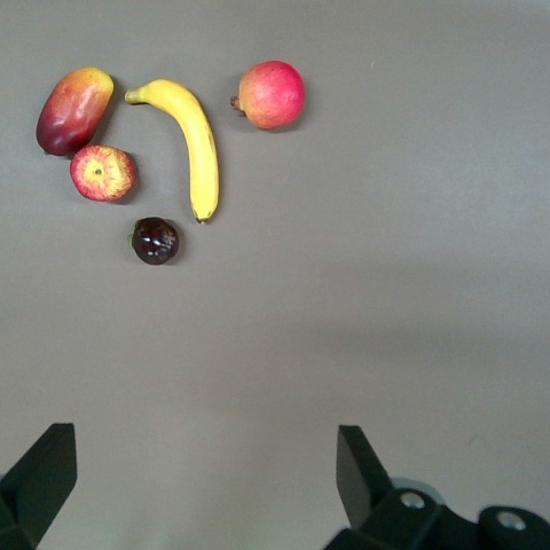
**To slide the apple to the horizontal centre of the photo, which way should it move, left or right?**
Right

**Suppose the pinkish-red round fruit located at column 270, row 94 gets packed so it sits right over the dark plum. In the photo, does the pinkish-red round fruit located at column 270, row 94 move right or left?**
Left

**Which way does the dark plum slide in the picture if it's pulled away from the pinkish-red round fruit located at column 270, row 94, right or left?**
Left

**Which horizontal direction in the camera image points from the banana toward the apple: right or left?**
Left

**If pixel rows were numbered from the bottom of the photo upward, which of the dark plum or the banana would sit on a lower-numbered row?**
The dark plum

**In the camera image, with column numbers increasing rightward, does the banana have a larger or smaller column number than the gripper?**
Smaller

